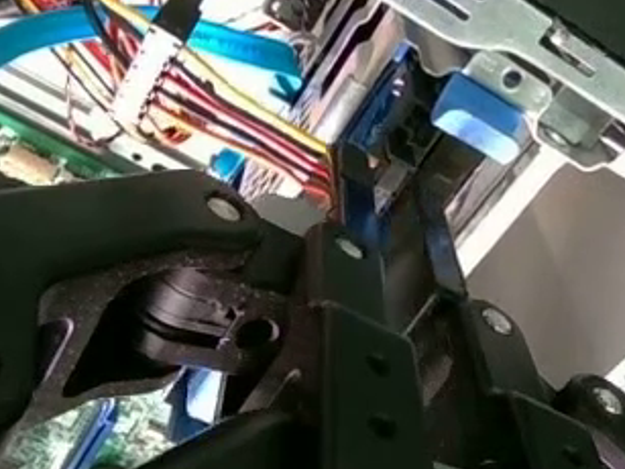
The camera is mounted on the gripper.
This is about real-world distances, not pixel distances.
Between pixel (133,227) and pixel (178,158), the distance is 0.23 m.
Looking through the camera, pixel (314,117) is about 0.18 m away.
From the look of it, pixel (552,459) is 0.09 m from the camera.
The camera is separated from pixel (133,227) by 0.10 m.
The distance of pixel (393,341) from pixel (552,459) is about 0.02 m.
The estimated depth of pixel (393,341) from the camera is 0.10 m.
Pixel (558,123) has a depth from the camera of 0.16 m.
